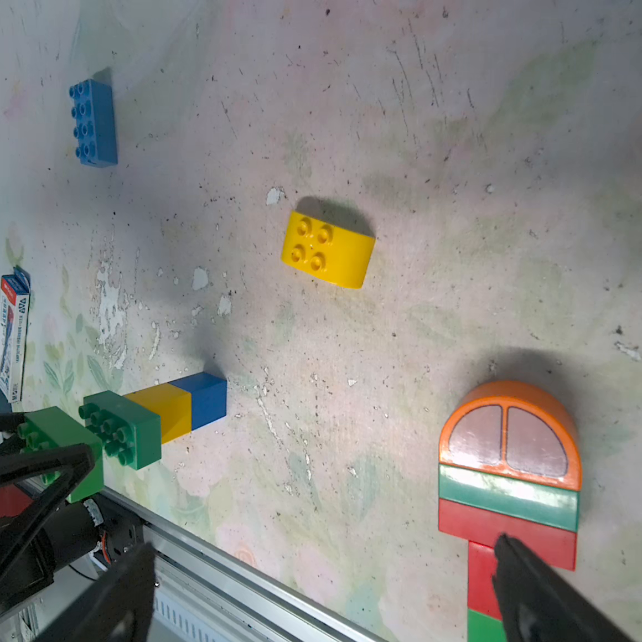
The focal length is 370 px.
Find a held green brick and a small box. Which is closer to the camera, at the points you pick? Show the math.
Held green brick: at (61, 428), depth ≈ 22.7 cm
Small box: at (13, 339), depth ≈ 56.5 cm
Depths: 22.7 < 56.5
Closer: held green brick
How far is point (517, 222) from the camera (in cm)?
19.1
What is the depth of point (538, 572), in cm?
7.9
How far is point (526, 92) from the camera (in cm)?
18.1
